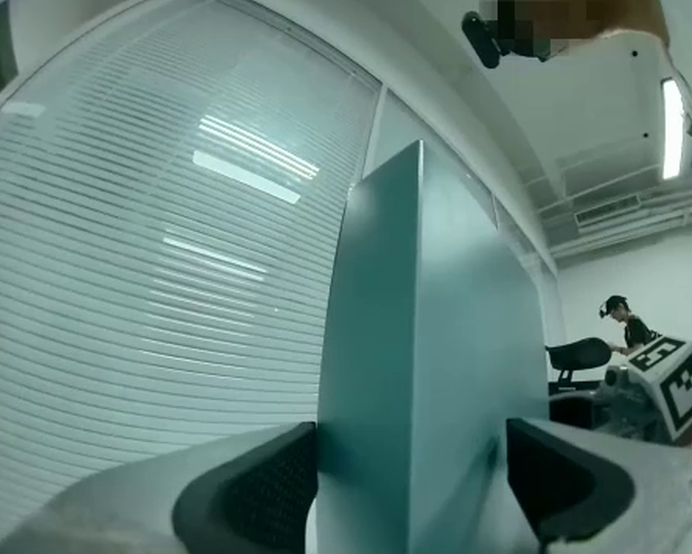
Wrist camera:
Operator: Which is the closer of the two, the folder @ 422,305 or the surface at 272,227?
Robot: folder @ 422,305
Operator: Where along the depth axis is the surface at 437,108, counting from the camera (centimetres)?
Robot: 129.8
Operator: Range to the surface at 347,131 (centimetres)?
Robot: 80.6
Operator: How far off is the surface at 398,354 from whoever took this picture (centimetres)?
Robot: 5.9
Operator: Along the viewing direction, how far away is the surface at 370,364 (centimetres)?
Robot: 6.5
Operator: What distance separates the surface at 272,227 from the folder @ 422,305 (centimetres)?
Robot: 56.5
